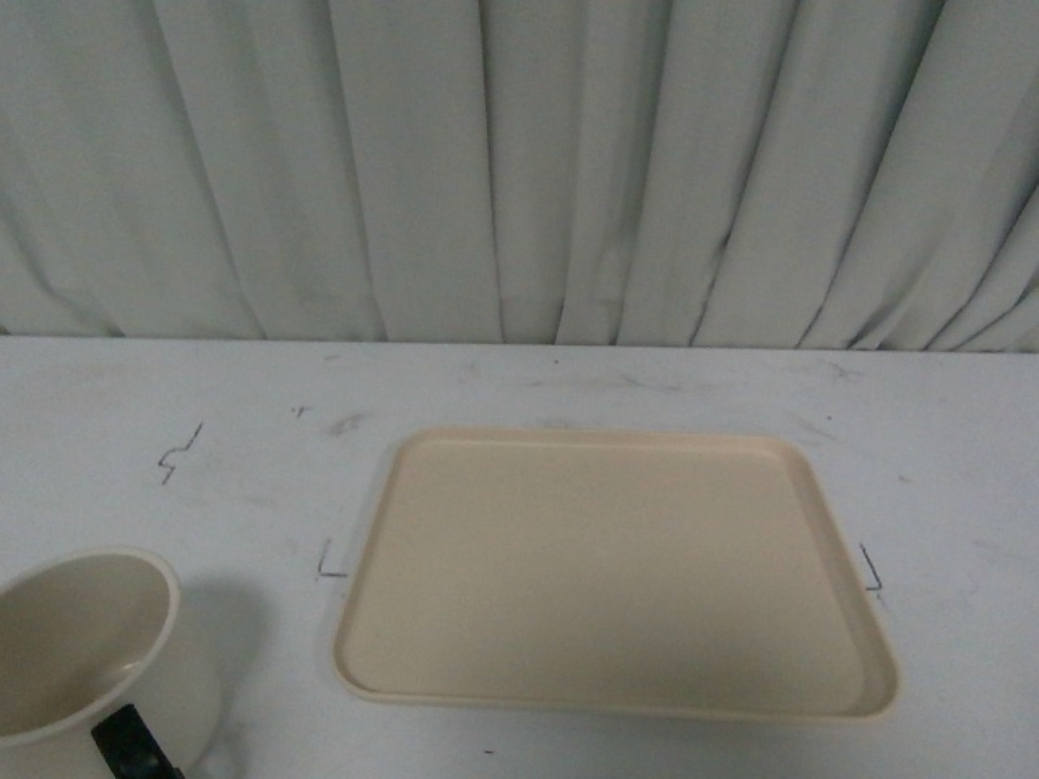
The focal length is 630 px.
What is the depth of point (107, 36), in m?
0.434
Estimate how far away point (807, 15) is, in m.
0.417
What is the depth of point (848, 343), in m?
0.595
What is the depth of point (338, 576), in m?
0.391
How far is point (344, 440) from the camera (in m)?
0.503
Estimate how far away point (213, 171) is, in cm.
49.3
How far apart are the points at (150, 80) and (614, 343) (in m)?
0.429
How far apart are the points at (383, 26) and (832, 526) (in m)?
0.444
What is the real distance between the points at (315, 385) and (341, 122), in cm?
21.0
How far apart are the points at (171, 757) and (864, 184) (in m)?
0.570
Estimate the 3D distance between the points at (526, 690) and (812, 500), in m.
0.237
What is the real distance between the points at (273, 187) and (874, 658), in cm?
50.6
